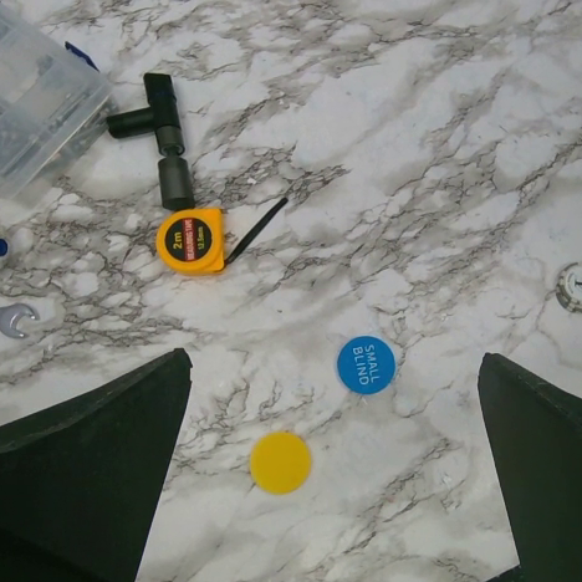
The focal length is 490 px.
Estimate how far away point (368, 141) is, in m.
0.47
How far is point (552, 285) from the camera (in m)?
0.45
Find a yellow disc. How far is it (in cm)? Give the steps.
Location: (280, 463)
Edge pixels: (280, 432), (280, 494)
Span in pixels = 494 - 432 = 62 px
Physical span ≈ 5.0 cm
Distance = focal length · physical span / span in pixels = 490 · 5.0 / 62 = 39.5 cm
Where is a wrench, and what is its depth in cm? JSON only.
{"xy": [4, 317], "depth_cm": 40.8}
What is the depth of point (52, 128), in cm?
40.9
